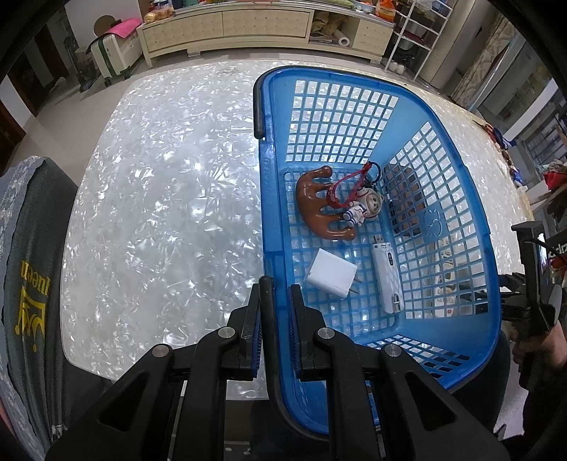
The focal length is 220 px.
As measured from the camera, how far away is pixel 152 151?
275mm

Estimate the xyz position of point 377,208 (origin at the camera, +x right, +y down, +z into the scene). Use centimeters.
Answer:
(11.7, -3.2, 23.8)

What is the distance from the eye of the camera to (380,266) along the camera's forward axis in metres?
0.231

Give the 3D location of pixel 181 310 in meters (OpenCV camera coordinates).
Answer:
(-0.108, 0.083, 0.214)

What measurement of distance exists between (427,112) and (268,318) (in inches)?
9.62

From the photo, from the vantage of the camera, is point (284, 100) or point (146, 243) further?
point (146, 243)

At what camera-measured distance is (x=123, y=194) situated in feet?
0.820

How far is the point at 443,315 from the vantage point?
0.525 feet

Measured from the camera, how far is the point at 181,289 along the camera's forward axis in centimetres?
22.2

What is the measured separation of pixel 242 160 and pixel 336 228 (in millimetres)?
153

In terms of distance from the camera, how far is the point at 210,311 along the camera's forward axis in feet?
0.714

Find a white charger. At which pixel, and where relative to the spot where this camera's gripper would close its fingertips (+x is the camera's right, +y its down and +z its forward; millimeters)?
(331, 273), offset (51, 2, 77)

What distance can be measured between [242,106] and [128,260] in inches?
11.44

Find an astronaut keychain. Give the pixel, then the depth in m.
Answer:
[365, 207], 0.235 m

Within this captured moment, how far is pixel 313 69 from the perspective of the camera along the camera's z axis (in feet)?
0.509

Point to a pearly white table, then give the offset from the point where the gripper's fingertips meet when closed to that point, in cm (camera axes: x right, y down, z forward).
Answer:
(159, 198), offset (-15.7, -8.4, 12.2)

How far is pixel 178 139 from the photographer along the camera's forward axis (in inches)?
11.19

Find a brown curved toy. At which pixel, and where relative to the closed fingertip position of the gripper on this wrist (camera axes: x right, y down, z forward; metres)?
(315, 209), offset (0.040, -0.064, 0.110)

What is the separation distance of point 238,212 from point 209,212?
0.036m

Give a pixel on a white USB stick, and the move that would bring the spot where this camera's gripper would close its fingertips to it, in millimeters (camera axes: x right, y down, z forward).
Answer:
[388, 273], offset (125, 8, 95)

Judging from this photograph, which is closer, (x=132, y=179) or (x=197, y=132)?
(x=132, y=179)

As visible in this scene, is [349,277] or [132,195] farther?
[132,195]

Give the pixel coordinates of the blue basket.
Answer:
(471, 198)
